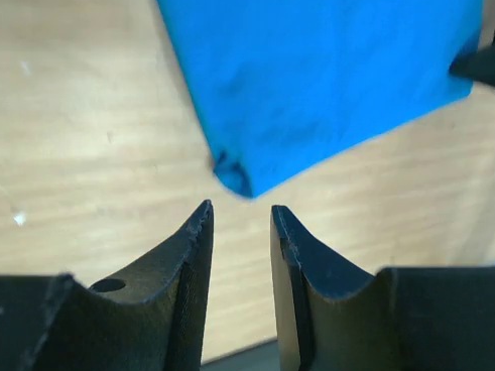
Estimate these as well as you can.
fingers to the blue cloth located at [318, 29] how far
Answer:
5.8 inches
